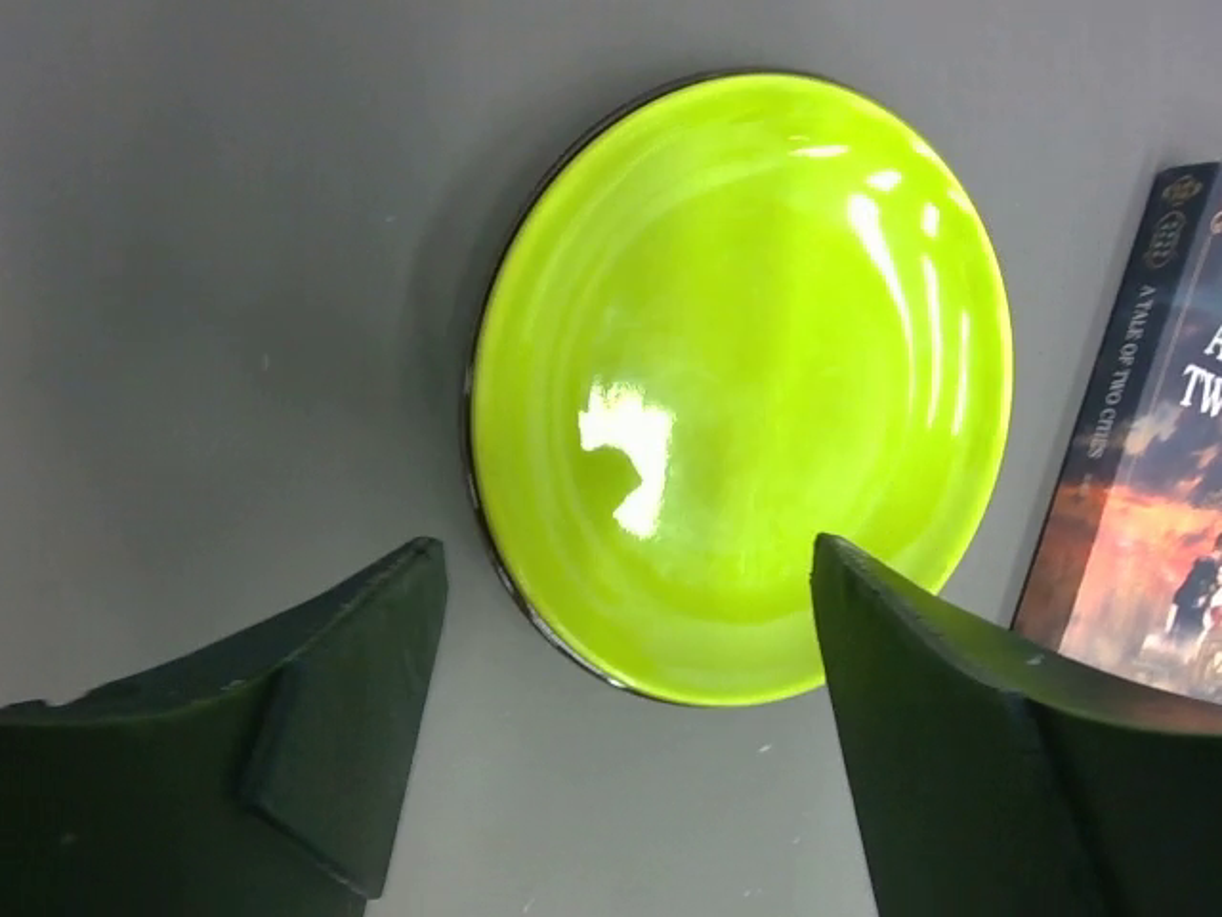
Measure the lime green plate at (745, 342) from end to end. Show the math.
Actual span ≈ 14.9 cm
Edge pixels: (739, 73), (739, 703)
Apparent span = 703 - 73 = 630 px
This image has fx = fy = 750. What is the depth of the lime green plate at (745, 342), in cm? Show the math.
Distance = focal length · actual span / apparent span = 750 · 14.9 / 630 = 17.7 cm
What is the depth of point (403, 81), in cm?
15.7
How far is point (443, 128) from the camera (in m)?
0.162
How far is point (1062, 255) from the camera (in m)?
0.243
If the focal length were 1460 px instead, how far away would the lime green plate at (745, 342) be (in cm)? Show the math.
Distance = focal length · actual span / apparent span = 1460 · 14.9 / 630 = 34.5 cm
